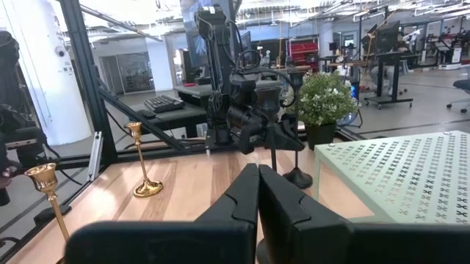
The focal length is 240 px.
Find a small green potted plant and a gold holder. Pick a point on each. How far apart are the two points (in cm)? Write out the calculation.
Small green potted plant: pixel (327, 103), depth ≈ 57.7 cm
Gold holder: pixel (150, 187), depth ≈ 53.6 cm
Gap in the image plane ≈ 45.5 cm
Depth gap = 57.7 - 53.6 = 4.1 cm
Distance = √(gap in the image plane² + depth gap²) = √(45.5² + 4.1²) = 45.7 cm
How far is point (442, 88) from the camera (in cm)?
436.0
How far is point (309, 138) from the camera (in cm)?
66.8
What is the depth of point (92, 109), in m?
0.676
